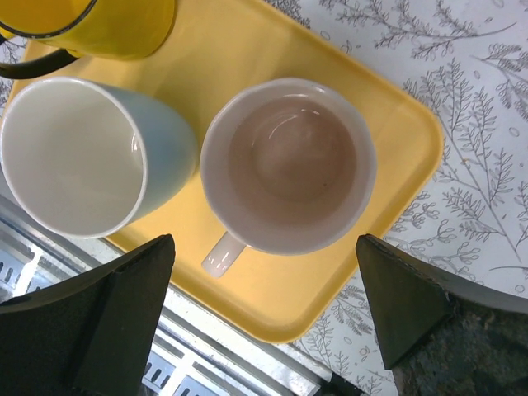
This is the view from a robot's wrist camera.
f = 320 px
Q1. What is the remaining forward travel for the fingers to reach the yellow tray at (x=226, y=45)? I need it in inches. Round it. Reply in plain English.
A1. The yellow tray: 6 inches.

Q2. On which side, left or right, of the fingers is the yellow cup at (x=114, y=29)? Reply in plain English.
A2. Confirmed: left.

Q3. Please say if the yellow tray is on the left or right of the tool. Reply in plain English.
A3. It's left for the yellow tray.

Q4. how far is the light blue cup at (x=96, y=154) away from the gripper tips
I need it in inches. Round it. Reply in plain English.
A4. About 5 inches straight-line.

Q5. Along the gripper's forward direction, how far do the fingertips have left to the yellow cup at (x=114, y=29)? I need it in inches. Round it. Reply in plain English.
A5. The yellow cup at (x=114, y=29): 4 inches.

